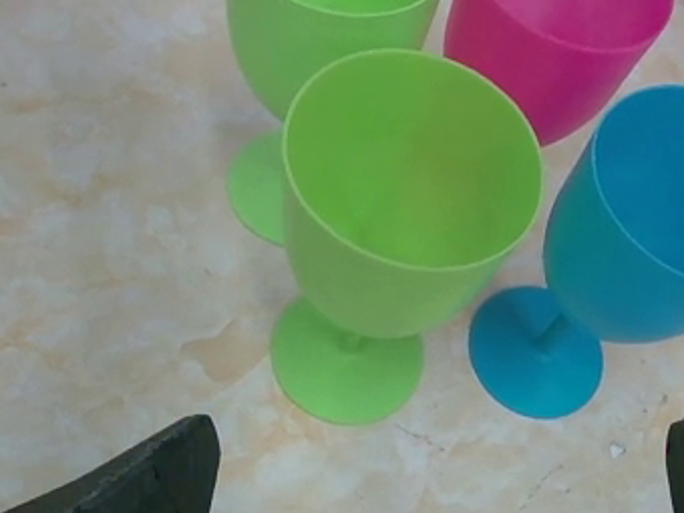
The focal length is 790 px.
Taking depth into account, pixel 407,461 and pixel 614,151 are seventeen centimetres apart.
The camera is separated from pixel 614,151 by thirty centimetres.
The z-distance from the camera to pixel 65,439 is thirty-five centimetres.
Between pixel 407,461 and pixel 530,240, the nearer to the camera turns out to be pixel 407,461.
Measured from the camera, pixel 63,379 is thirty-seven centimetres away.
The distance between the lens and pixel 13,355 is thirty-seven centimetres.
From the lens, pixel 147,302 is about thirty-nine centimetres away.
